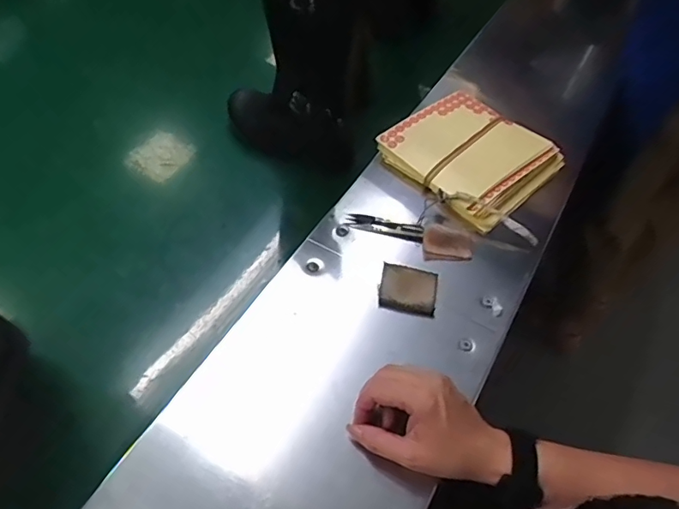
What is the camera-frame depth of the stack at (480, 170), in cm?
67.7
